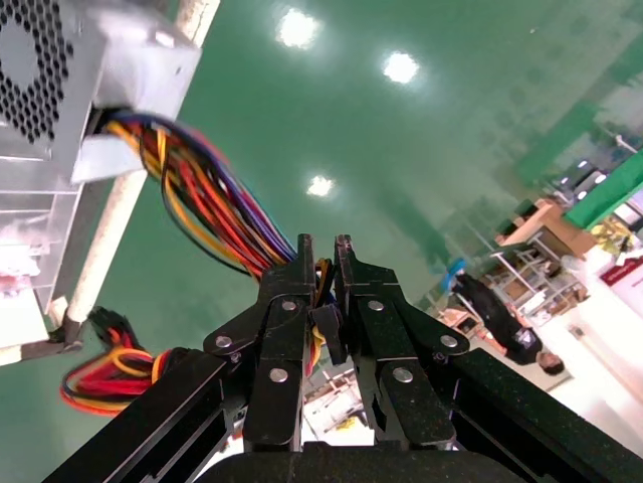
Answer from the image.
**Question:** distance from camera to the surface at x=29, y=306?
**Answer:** 49.0 cm, roughly.

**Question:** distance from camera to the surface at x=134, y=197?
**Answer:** 44.7 cm, roughly.

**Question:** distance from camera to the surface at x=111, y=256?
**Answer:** 49.6 cm, roughly.

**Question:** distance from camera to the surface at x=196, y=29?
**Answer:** 35.0 cm, roughly.

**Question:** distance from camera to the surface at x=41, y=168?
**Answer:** 42.9 cm, roughly.

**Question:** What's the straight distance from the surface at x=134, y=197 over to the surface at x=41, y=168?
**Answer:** 9.6 cm

